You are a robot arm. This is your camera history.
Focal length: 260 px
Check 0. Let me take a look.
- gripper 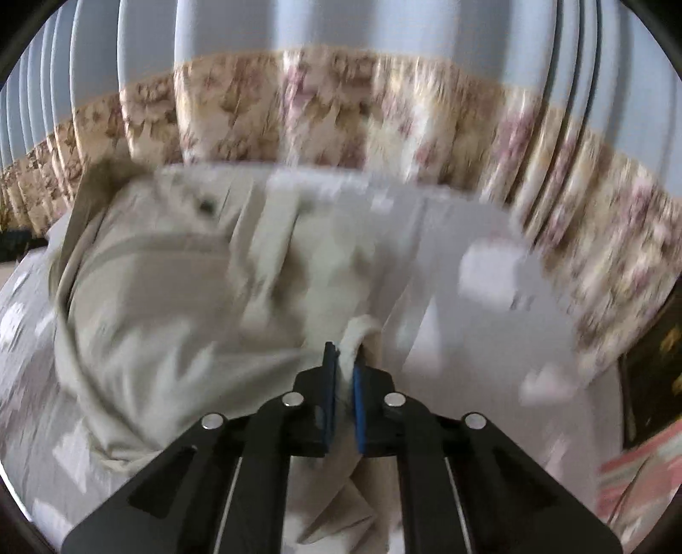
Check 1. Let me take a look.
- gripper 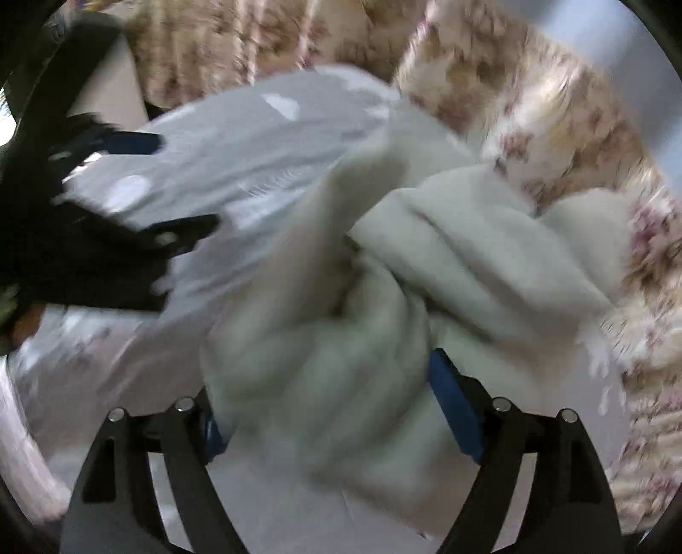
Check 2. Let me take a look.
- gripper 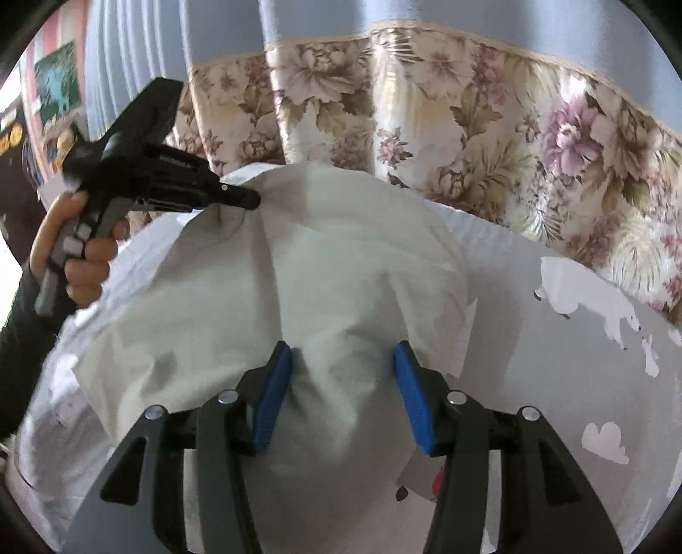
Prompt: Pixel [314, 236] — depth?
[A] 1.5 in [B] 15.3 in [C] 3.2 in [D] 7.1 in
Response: D

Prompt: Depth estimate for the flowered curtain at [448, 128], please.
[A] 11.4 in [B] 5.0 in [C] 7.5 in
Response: A

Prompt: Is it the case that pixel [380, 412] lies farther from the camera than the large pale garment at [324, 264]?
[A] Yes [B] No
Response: B

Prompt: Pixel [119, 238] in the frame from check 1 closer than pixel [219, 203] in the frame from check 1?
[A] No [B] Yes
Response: B

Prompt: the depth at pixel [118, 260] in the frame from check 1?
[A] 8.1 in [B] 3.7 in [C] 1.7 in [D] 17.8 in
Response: B

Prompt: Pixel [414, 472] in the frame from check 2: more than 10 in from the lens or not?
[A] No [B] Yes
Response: A

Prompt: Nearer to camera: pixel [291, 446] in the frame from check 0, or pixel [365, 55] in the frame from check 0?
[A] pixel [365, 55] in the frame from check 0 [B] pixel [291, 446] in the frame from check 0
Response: B

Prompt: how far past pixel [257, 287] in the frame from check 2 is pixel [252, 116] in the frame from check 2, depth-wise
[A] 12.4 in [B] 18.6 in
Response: A

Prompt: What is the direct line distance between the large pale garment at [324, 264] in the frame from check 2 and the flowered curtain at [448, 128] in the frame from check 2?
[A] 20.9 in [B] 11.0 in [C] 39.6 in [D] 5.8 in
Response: B

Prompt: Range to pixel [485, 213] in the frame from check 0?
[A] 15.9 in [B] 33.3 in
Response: A

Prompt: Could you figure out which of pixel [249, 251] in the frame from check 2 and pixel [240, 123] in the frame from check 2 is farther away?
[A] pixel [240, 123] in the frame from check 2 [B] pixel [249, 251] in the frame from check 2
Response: A

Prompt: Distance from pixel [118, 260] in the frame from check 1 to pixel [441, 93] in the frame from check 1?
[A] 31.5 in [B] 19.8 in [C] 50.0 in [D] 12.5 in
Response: B

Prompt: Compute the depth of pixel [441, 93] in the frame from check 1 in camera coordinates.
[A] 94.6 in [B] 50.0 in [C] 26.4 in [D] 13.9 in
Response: D

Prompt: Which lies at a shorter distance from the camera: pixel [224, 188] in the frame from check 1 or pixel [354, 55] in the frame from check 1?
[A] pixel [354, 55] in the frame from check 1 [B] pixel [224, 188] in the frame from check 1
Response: B

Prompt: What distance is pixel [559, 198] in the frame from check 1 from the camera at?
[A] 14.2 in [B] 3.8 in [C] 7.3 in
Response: A

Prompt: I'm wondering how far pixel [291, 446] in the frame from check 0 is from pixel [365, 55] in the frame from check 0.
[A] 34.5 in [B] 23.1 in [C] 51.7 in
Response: B

